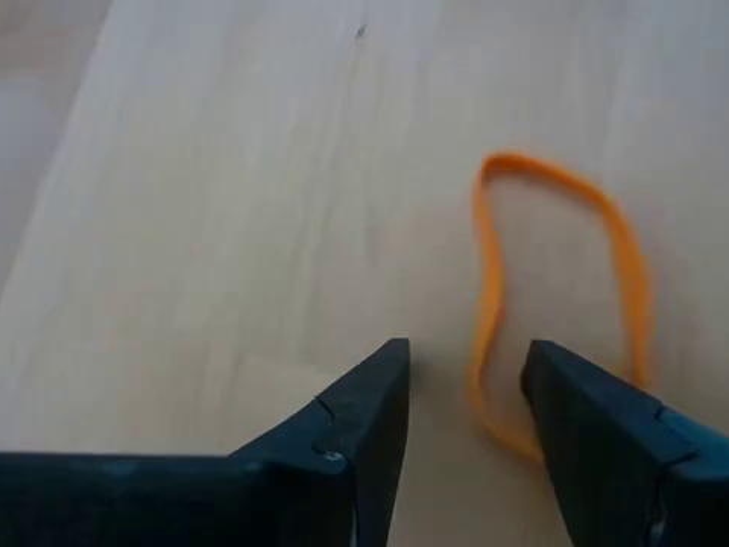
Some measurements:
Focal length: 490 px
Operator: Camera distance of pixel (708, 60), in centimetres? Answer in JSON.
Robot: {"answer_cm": 10.7}
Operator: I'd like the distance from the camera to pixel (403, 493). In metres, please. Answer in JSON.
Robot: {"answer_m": 0.099}
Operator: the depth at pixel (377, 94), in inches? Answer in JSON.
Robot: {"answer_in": 4.7}
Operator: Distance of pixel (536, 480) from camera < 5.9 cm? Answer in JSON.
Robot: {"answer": false}
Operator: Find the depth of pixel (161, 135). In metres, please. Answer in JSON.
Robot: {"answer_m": 0.120}
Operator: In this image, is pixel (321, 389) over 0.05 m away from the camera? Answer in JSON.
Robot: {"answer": true}
